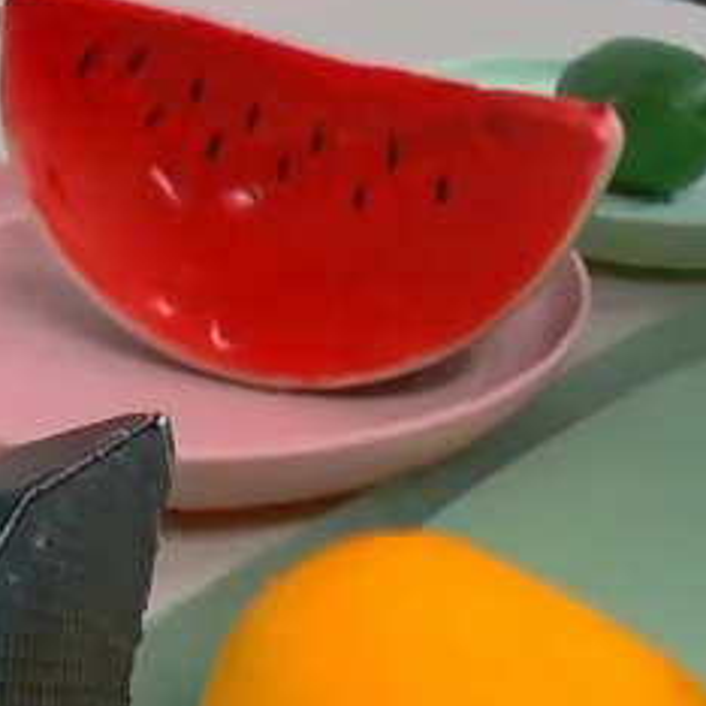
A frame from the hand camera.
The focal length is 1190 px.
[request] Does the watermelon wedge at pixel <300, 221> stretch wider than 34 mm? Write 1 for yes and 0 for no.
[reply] 1
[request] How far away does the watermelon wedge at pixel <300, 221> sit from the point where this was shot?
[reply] It's about 27.8 cm away.
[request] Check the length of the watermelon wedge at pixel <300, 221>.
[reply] Looks like 13.1 cm.
